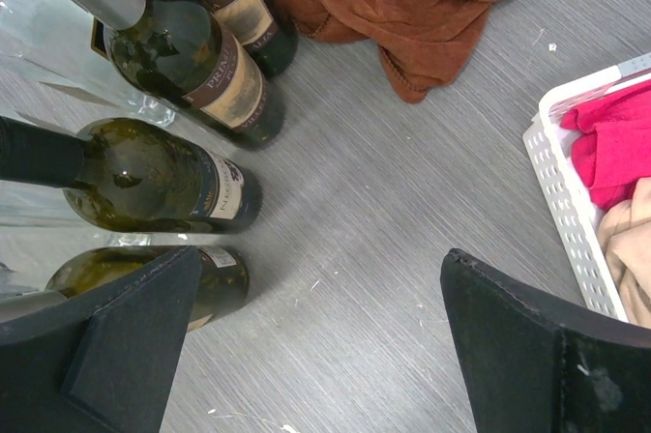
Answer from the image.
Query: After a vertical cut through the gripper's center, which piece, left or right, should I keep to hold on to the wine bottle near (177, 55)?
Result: left
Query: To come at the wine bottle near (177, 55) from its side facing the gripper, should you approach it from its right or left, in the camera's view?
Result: right
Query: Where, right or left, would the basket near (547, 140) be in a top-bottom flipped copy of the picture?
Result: right
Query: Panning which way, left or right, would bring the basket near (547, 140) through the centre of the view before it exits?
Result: right
